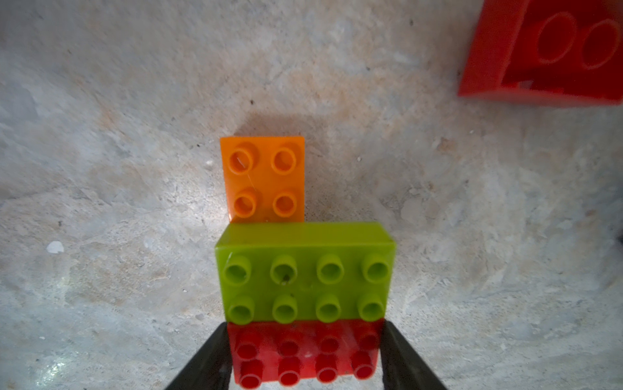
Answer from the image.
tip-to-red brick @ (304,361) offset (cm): right 0, down 0, back 1
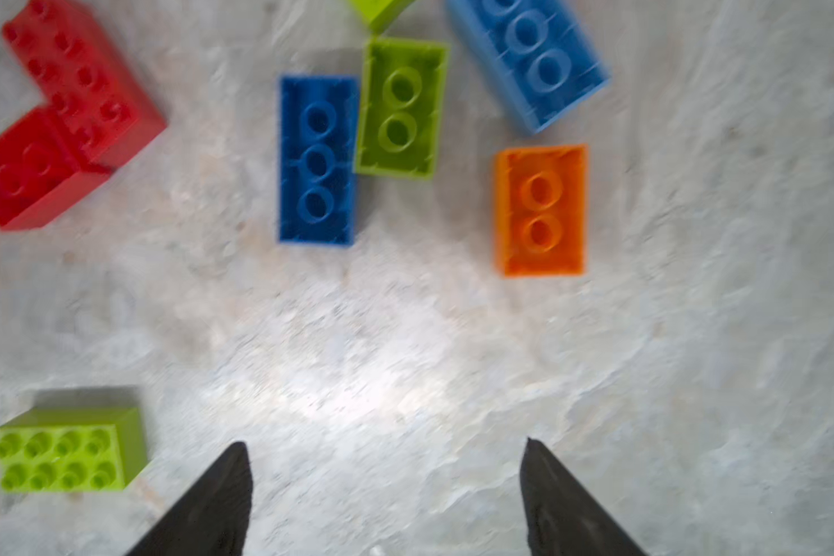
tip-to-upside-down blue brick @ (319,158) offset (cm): left 3, up 5, forward 9
